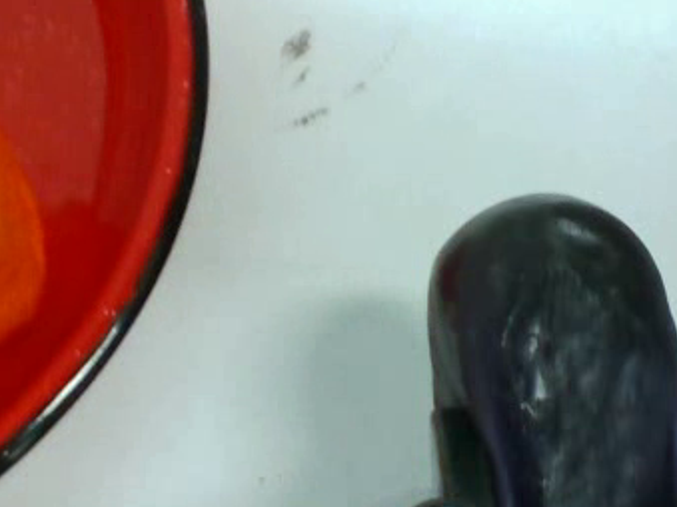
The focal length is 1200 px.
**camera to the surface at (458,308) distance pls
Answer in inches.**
7.4in

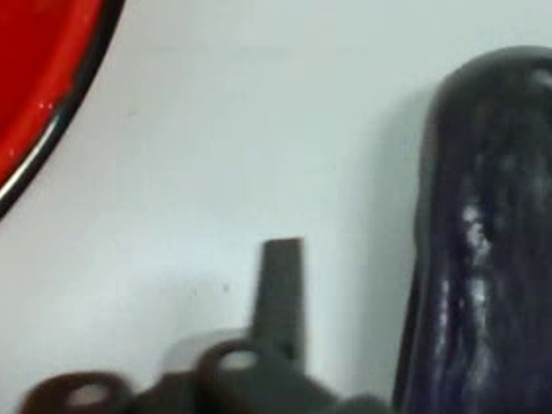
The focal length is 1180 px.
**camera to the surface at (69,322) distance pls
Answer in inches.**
9.3in

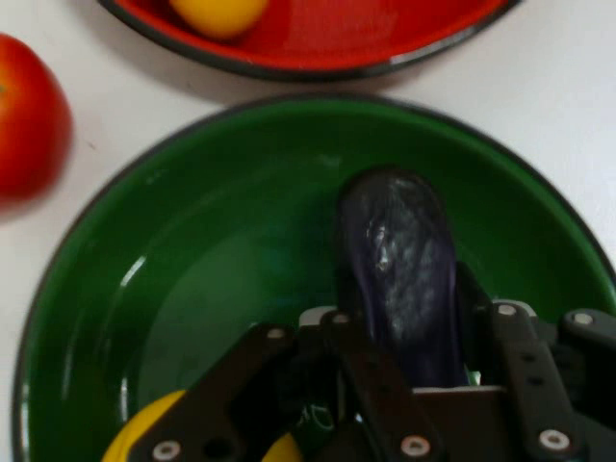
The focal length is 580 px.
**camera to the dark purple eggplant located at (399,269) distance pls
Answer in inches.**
7.1in

